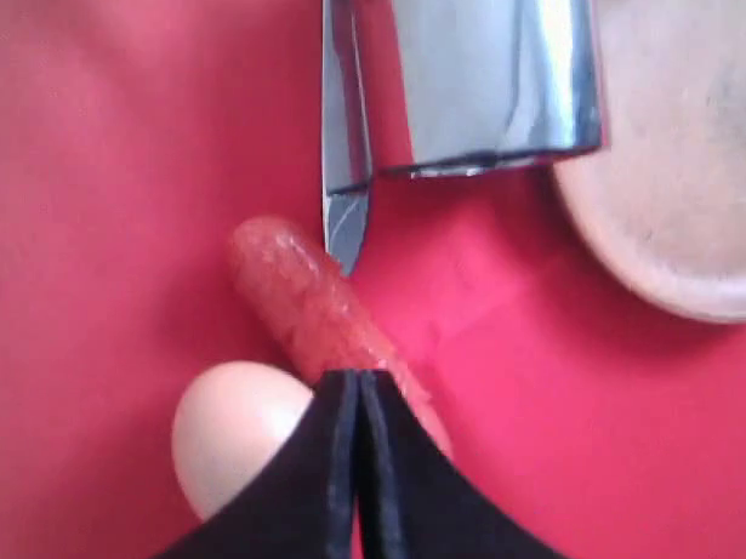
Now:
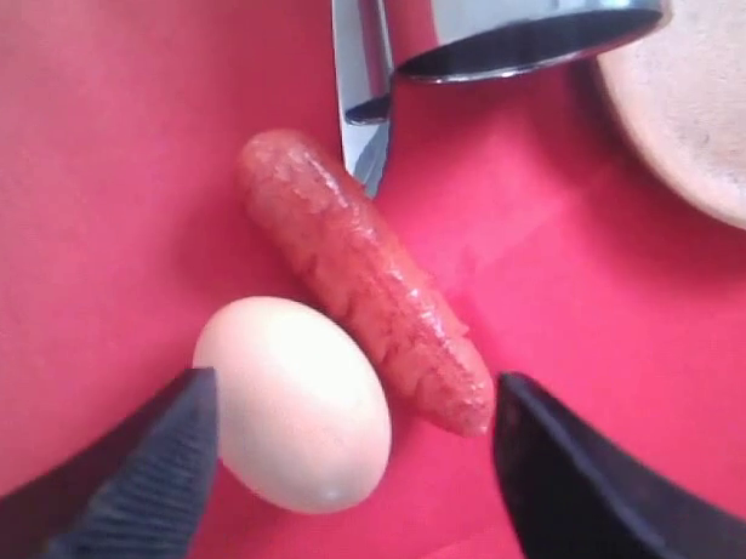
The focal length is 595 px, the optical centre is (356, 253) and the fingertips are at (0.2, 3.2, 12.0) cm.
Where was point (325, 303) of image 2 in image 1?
[301, 369]
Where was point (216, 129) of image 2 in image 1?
[210, 207]
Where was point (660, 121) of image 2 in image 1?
[607, 218]
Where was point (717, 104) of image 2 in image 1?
[659, 205]
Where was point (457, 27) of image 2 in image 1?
[429, 148]
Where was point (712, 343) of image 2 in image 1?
[652, 413]
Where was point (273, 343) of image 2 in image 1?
[252, 409]
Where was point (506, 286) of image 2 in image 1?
[466, 357]
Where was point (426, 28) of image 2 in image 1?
[403, 144]
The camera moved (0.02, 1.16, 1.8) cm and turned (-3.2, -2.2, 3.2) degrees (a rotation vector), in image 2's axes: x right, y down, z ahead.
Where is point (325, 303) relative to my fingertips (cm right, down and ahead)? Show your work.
Same point in image 1: (301, 369)
Lens distortion: small
Without the rotation = (301, 369) rotated by (3.2, 2.2, -3.2) degrees = (330, 337)
Parallax in y = 337 − 303 = 34 px
Pixels from centre = 337 − 253 = 84 px
Depth = (focal length × move down − pixels from centre × move ahead) / parallax = (595 × 1.16 − 84 × 1.8) / 34 = (690.2 − 151.2) / 34 = 539 / 34 = 15.9 cm
Right of the camera = (x − centre x) × depth / focal length = (325 − 356) × 15.9 / 595 = -0.8 cm
Down from the camera = (y − centre y) × depth / focal length = (303 − 253) × 15.9 / 595 = 1.3 cm
From the fingertips = (right, down, depth) − fingertips = (-0.8, 1.3, 15.9) − (0.2, 3.2, 12.0) = (-1.0, -1.9, 3.9) cm
Between the fingers? no
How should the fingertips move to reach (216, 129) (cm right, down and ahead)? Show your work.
Same point in image 1: (210, 207)
Lens distortion: small
Without the rotation = (210, 207) rotated by (3.2, 2.2, -3.2) degrees = (230, 182)
Parallax in y = 182 − 129 = 53 px
Pixels from centre = 182 − 253 = -71 px
Depth = (focal length × move down − pixels from centre × move ahead) / parallax = (595 × 1.16 − (-71) × 1.8) / 53 = (690.2 − (-127.8)) / 53 = 818 / 53 = 15.4 cm
Right of the camera = (x − centre x) × depth / focal length = (216 − 356) × 15.4 / 595 = -3.6 cm
Down from the camera = (y − centre y) × depth / focal length = (129 − 253) × 15.4 / 595 = -3.2 cm
From the fingertips = (right, down, depth) − fingertips = (-3.6, -3.2, 15.4) − (0.2, 3.2, 12.0) = (-3.8, -6.4, 3.4) cm
Between the fingers? no
